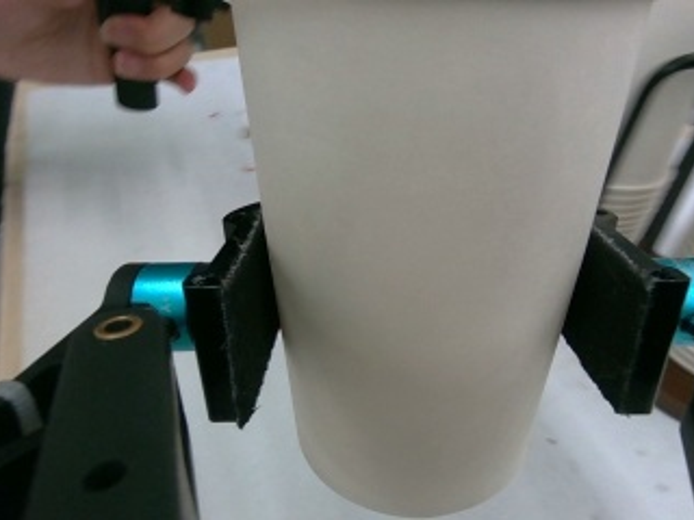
The cup at (x=439, y=217) or point (x=118, y=89), which one's closer? -> The cup at (x=439, y=217), it seems.
Determine whether point (x=352, y=354) is positioned at a distance of less than 20 cm from the camera. -> yes
Checking: how far is the cup at (x=439, y=217) from point (x=118, y=89), in cm? -> About 27.4 cm, straight-line.
Not the pixel distance, the real one: how far is point (x=103, y=256) from point (x=374, y=313), in cm? -> 25.6 cm
